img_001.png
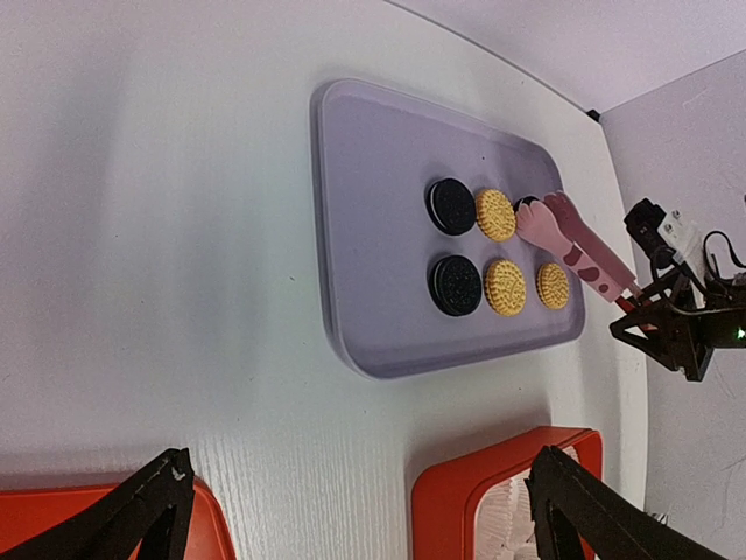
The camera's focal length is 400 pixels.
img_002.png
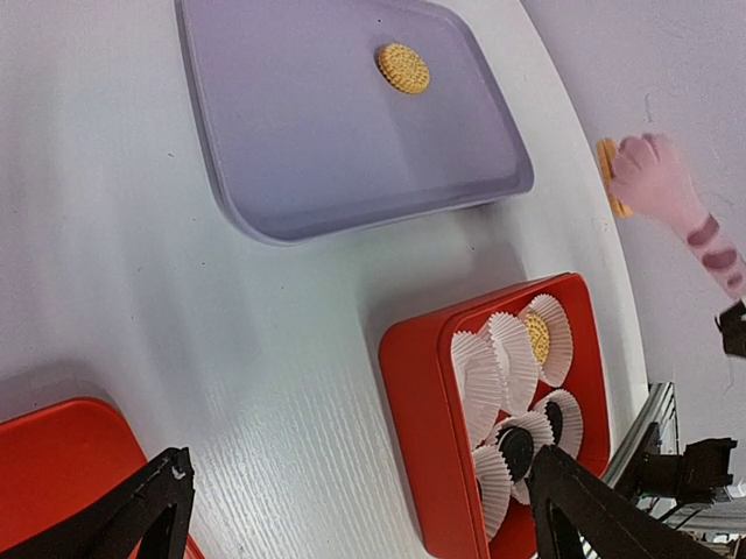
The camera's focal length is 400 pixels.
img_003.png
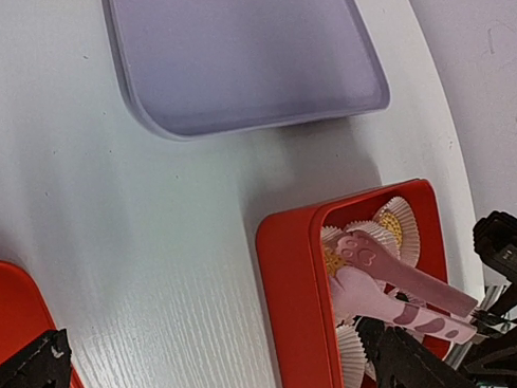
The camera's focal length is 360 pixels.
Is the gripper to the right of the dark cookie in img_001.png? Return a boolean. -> False
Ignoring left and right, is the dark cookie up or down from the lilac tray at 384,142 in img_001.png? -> down
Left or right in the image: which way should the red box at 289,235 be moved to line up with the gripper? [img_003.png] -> left
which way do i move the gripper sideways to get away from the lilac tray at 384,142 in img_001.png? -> left
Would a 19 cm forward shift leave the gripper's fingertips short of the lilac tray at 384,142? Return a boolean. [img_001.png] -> True
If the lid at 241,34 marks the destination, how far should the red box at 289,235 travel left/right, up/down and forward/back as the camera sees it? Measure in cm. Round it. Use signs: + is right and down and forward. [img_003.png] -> [-3, -15, 6]
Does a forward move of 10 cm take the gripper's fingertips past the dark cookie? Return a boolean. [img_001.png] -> False
